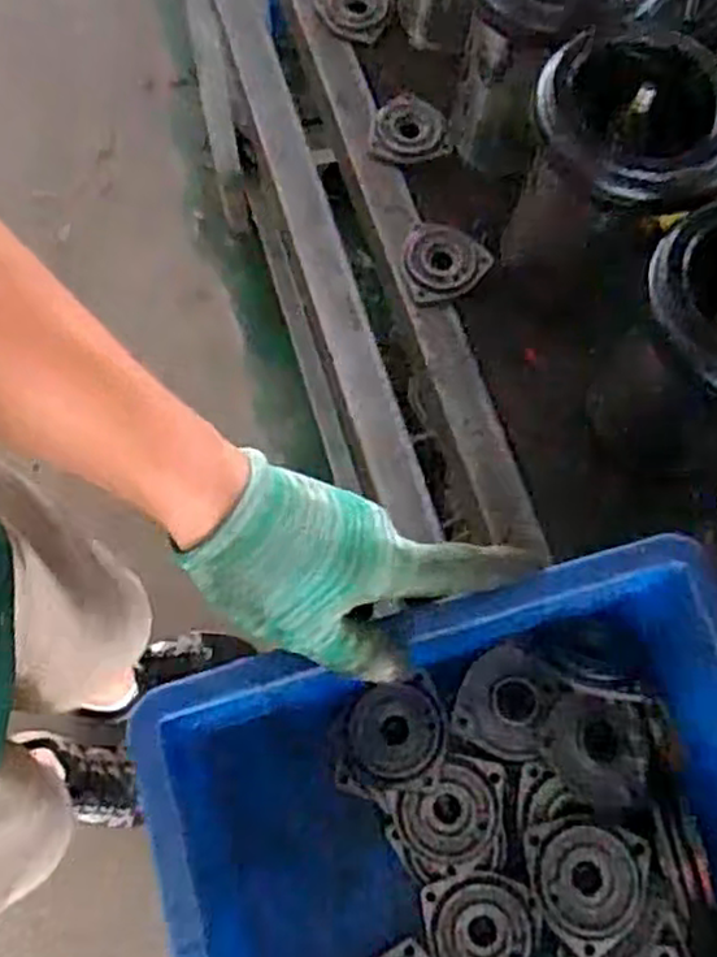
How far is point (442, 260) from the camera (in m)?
0.66
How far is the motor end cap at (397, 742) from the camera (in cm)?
51.7
